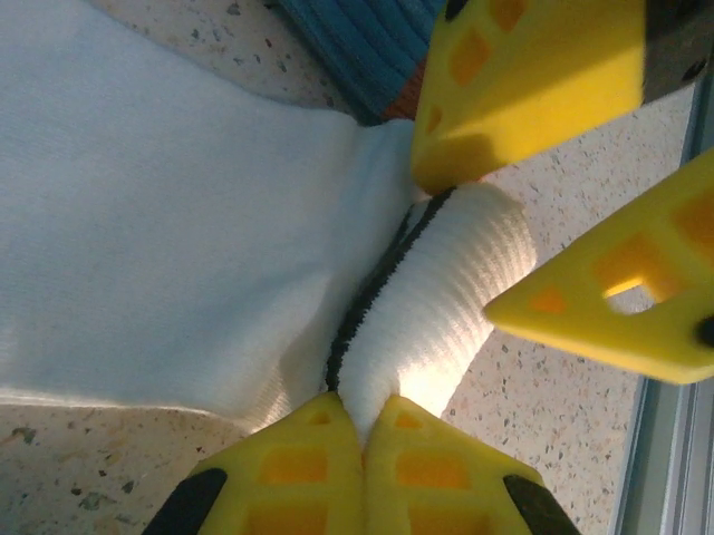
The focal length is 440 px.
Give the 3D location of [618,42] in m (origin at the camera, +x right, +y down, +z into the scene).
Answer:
(0.048, -0.041, 0.079)

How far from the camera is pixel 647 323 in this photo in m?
0.063

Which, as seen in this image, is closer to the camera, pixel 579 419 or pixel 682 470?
pixel 579 419

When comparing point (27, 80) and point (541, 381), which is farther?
point (541, 381)

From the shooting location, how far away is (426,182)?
0.349 ft

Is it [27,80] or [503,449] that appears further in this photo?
[503,449]

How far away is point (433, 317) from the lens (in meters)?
0.092

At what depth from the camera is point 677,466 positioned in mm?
219

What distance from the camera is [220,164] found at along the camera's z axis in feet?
0.351

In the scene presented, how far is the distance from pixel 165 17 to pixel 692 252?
119 mm

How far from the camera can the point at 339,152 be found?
12.6cm

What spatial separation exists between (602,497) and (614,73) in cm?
17.1

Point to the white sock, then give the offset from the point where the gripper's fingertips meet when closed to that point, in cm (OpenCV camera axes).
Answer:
[167,222], offset (-4.4, -4.4, 0.5)

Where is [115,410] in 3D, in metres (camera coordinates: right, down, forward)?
(-0.048, 0.029, 0.086)

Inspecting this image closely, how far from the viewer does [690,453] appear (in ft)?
0.754

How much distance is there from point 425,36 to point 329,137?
4.7 cm

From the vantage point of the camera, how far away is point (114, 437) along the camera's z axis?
0.086 m

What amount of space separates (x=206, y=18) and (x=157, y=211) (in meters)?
0.054
